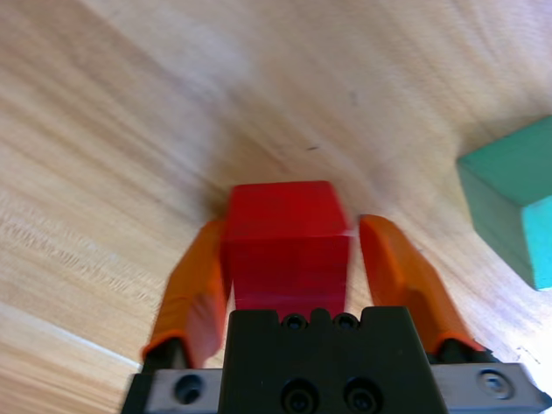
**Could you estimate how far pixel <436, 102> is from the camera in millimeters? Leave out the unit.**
128

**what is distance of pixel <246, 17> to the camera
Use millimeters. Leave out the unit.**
111

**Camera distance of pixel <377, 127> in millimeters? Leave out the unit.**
131

